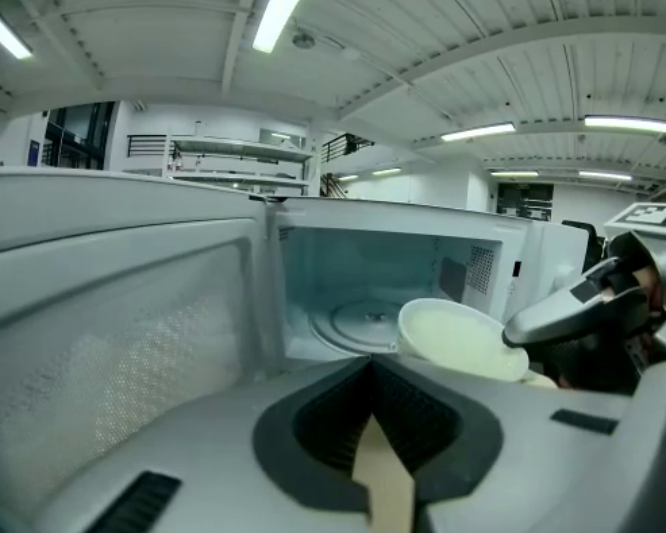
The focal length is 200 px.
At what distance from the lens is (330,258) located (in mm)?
503

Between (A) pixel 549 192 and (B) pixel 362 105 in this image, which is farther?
(A) pixel 549 192

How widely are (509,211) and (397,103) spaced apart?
15.520 feet

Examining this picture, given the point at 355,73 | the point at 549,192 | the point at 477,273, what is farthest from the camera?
the point at 549,192

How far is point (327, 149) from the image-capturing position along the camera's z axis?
507.0cm

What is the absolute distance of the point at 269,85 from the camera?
2375 mm

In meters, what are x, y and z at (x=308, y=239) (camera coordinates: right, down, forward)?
(-0.055, -0.060, 0.454)

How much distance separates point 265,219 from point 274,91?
3606 mm

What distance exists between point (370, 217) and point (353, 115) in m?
3.661

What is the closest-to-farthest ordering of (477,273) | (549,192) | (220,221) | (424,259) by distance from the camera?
(220,221)
(477,273)
(424,259)
(549,192)

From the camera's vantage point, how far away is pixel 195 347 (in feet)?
0.425

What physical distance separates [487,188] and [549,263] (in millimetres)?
6074

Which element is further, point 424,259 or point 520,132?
point 520,132

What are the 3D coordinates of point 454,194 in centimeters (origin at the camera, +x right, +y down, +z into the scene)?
(296.7, -178.2, 429.0)

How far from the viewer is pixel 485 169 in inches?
161.34

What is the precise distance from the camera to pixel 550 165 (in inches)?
108.88

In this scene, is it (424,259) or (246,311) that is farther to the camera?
(424,259)

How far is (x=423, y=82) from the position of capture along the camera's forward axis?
1915mm

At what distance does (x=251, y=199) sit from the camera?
0.609 feet

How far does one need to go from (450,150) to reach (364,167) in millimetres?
2222

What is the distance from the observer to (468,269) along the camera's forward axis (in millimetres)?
294

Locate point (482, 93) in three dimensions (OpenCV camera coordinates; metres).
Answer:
(1.954, -2.393, 1.764)

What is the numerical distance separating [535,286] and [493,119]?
13.280ft
